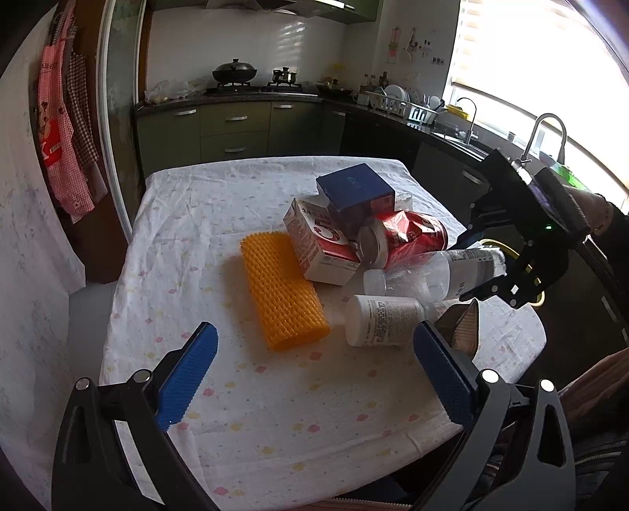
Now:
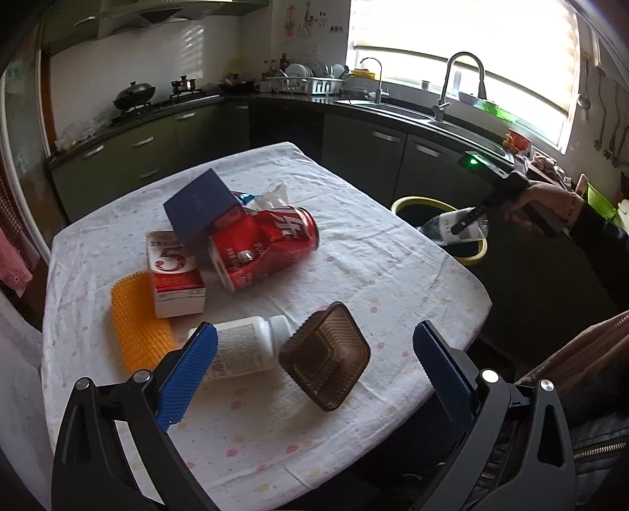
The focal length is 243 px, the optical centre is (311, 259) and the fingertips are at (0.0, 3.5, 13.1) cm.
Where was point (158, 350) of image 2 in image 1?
[312, 308]
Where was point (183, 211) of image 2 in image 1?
[340, 189]
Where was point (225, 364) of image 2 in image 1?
[387, 331]
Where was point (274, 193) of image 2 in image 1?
[404, 203]
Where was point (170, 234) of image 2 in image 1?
[316, 208]
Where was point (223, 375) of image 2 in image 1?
[379, 342]
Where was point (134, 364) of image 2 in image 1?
[276, 317]
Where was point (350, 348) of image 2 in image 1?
[463, 342]
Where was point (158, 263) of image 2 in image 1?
[315, 228]
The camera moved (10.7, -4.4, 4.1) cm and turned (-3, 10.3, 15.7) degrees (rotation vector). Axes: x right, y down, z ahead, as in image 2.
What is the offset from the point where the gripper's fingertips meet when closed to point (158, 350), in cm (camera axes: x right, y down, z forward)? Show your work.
Match in image 1: (312, 308)
Lens distortion: too large to triangulate
Depth ≈ 17.1 cm
Right of the camera ≈ -13.5 cm
Down from the camera ≈ 8.0 cm
Offset = (right, down, depth) − fingertips = (-13.5, 8.0, 17.1) − (0.0, 3.5, 13.1) = (-13.5, 4.5, 4.0) cm
Between the fingers? no
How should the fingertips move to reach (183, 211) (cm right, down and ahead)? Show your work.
Match in image 1: (340, 189)
Lens distortion: too large to triangulate
Depth ≈ 24.1 cm
Right of the camera ≈ -14.4 cm
Down from the camera ≈ -5.3 cm
Offset = (right, down, depth) − fingertips = (-14.4, -5.3, 24.1) − (0.0, 3.5, 13.1) = (-14.4, -8.8, 11.0) cm
Between the fingers? no
